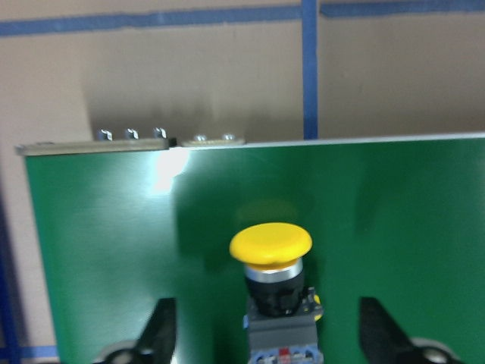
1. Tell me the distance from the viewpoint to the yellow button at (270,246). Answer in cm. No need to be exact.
17
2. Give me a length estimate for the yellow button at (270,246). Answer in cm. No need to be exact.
4
